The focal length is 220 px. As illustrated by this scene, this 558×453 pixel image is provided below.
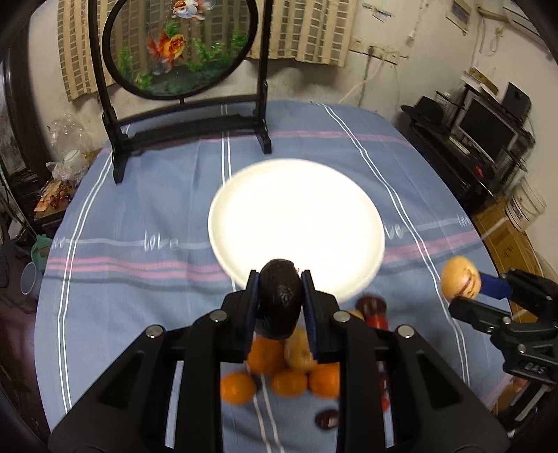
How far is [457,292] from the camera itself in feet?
0.341

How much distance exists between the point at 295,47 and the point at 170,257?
98.7cm

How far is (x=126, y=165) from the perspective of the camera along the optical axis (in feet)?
1.275

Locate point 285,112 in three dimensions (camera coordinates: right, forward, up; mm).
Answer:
(17, 543, 302)

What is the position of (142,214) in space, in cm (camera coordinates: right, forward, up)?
(-22.9, 30.9, 1.1)

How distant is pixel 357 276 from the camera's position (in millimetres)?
261

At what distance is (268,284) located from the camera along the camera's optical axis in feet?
0.340

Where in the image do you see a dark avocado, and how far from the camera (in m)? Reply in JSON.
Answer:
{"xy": [279, 300], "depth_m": 0.098}

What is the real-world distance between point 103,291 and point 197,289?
0.496ft

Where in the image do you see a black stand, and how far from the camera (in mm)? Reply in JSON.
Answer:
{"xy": [189, 130], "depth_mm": 411}

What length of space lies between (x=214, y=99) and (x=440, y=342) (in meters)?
0.595

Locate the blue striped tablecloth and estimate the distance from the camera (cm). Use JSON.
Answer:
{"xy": [140, 240], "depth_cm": 27.8}

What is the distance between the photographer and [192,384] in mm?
43

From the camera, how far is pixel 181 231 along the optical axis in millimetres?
300

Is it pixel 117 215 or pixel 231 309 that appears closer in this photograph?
pixel 231 309

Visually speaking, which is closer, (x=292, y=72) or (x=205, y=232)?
(x=205, y=232)

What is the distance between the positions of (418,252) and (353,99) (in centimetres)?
103.6

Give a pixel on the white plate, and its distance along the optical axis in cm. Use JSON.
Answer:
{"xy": [296, 222], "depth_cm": 32.3}

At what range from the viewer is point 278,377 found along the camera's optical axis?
0.177 meters

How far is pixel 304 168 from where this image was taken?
371 millimetres

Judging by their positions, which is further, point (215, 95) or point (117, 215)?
point (215, 95)
